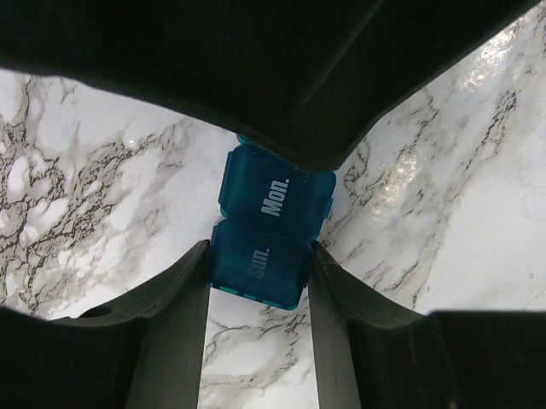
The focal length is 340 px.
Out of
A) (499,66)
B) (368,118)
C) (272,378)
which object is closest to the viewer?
(368,118)

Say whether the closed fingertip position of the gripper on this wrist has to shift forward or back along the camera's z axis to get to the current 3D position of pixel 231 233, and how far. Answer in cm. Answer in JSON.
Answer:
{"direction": "back", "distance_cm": 2.1}

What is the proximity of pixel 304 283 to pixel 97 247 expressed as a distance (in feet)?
0.359

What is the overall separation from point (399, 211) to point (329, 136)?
72mm

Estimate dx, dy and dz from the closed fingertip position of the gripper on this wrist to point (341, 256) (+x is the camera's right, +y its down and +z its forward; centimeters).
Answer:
(3.6, 0.3, 0.3)

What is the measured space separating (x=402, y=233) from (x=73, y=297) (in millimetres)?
174

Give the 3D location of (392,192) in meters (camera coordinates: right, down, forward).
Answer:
(0.049, -0.007, 0.139)

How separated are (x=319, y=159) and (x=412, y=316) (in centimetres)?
4.5

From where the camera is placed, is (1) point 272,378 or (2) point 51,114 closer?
(2) point 51,114

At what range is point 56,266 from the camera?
0.577 feet

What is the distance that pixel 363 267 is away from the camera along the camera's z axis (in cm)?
15.2

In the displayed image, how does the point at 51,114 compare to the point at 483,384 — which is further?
the point at 51,114

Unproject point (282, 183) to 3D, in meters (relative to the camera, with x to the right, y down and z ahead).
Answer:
(0.003, -0.009, 0.120)

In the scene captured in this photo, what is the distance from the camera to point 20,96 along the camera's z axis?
0.147m

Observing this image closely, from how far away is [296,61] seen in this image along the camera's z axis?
60 mm

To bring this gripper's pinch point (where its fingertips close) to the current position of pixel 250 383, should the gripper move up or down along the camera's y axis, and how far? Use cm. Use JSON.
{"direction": "down", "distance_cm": 7.8}

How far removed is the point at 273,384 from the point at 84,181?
144 mm

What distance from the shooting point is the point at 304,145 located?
0.275 ft

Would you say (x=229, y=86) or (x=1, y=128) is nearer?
(x=229, y=86)

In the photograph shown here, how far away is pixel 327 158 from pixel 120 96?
100 mm

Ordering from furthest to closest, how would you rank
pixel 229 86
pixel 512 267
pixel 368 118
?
pixel 512 267, pixel 368 118, pixel 229 86

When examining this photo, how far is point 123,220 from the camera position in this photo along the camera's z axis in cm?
16.1

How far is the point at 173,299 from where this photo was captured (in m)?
0.086

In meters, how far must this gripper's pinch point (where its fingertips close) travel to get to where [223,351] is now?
0.069

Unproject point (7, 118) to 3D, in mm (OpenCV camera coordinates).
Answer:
(-123, -42, 151)

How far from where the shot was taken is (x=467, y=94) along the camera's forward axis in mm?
123

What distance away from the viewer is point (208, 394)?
192 mm
